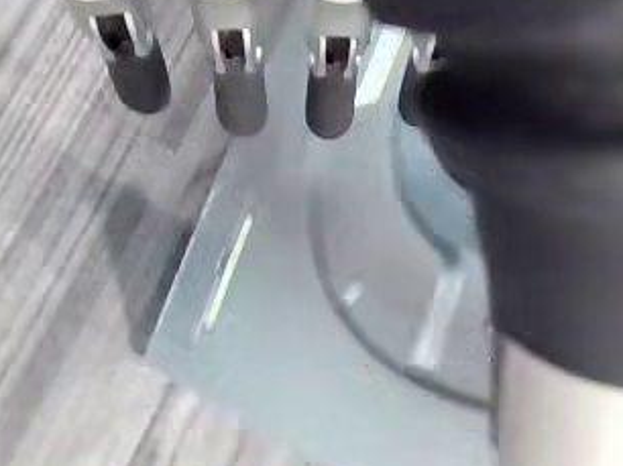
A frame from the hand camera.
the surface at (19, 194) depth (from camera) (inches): 21.6
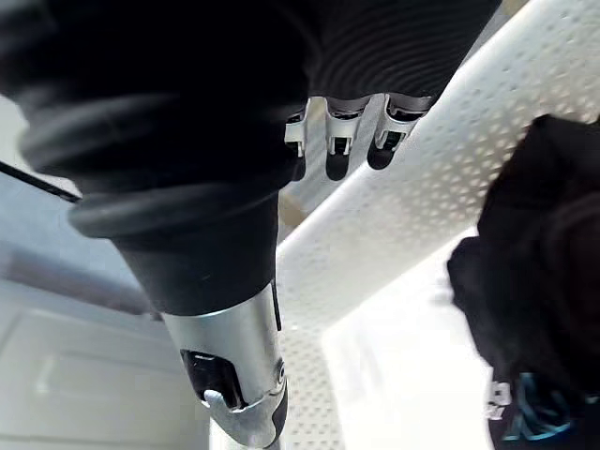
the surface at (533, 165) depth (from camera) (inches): 6.9
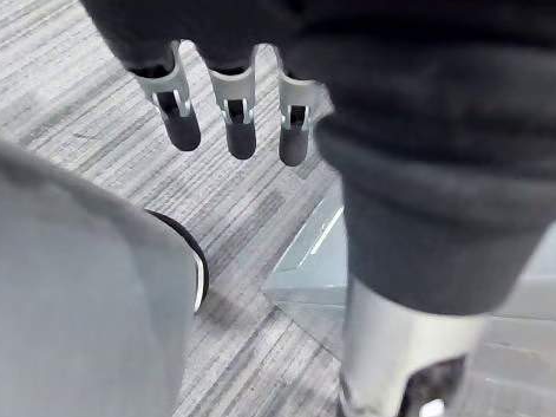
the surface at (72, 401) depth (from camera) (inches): 4.8
